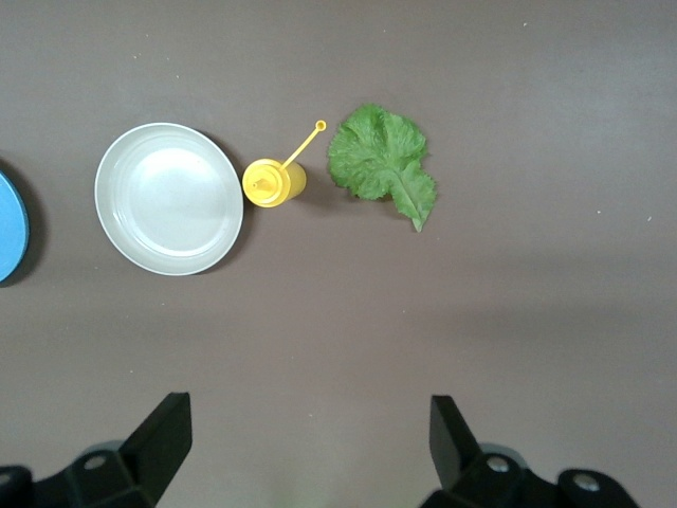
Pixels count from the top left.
Along the direction of approach, how far does the lettuce leaf lie ahead of the tips? Measure in centimeters.

36.5 centimeters

For the lettuce leaf, what's the left/right correction for the gripper? Measure in centimeters.

right 5.9 centimeters

Up or down in the image to point at the lettuce leaf?

up

